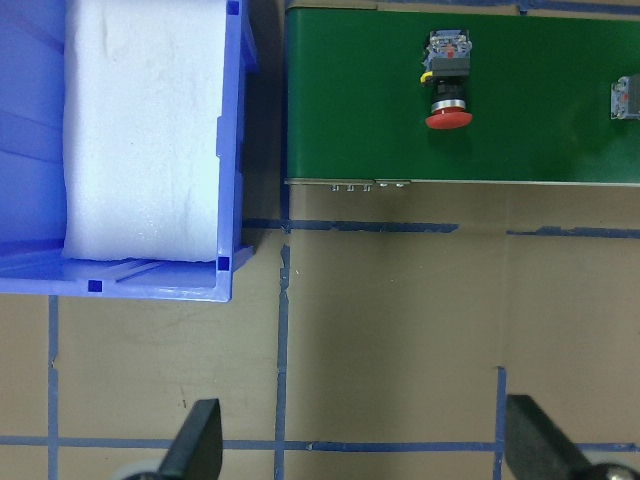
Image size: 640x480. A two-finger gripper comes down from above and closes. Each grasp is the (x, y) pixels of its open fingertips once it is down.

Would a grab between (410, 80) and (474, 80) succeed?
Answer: Yes

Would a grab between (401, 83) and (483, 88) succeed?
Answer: Yes

